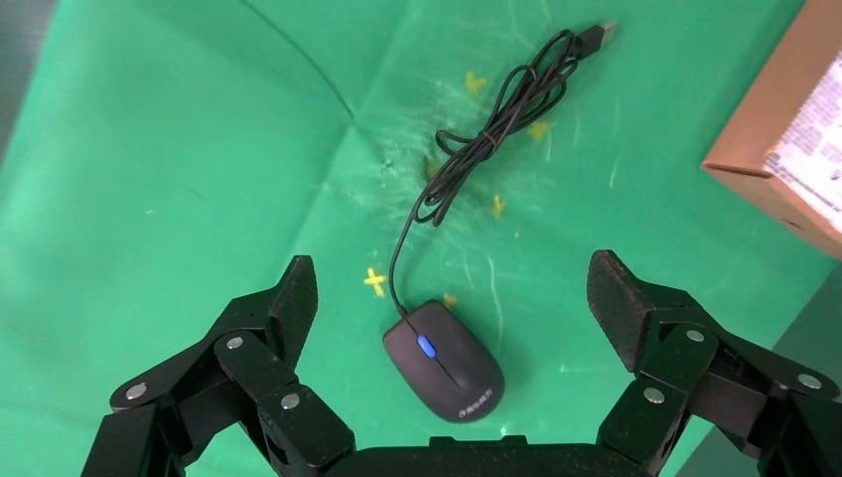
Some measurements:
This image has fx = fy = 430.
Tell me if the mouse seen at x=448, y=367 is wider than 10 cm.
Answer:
No.
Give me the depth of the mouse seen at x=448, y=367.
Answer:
Maybe 0.311 m.
